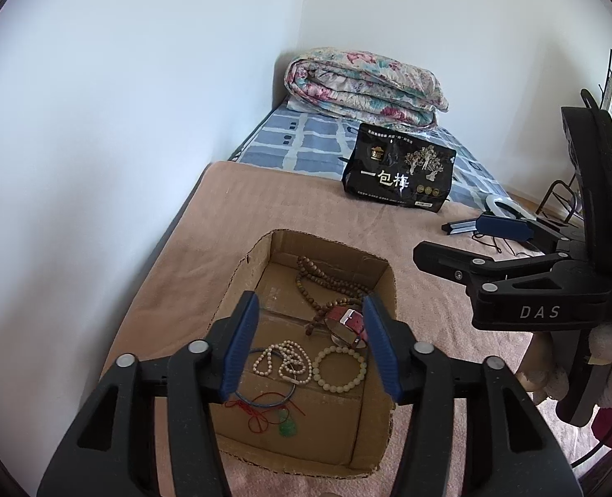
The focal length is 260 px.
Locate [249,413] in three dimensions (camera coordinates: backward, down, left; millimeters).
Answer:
(-211, 164, 56)

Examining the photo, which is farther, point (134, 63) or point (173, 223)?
point (173, 223)

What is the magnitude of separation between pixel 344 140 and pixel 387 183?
37.6 cm

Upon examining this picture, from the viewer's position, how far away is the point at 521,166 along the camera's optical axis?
1.438 m

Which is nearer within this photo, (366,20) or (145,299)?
(145,299)

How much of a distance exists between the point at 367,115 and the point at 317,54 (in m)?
0.349

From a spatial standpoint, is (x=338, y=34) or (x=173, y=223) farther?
(x=338, y=34)

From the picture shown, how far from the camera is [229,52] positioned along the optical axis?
1.391 feet

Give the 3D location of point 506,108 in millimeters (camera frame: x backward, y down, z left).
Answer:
(-1173, -960, -1429)

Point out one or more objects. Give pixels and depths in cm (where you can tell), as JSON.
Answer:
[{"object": "brown bead necklace", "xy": [323, 280]}, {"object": "green pendant", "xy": [288, 427], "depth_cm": 20.5}, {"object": "shallow cardboard box", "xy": [385, 287], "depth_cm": 30.8}, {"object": "red-strap watch", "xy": [347, 322], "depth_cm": 24.7}, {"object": "pale bead bracelet", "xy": [340, 367]}, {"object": "folded floral quilt", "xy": [362, 86], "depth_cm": 90.0}]

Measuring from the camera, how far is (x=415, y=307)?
34.0 cm

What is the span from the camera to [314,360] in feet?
0.865

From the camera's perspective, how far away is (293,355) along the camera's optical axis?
10.44 inches

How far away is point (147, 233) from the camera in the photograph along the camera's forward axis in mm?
327

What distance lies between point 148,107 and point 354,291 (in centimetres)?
37.6

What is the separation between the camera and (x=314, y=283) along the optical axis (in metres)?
0.342

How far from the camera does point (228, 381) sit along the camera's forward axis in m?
0.070

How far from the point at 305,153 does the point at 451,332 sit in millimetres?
573
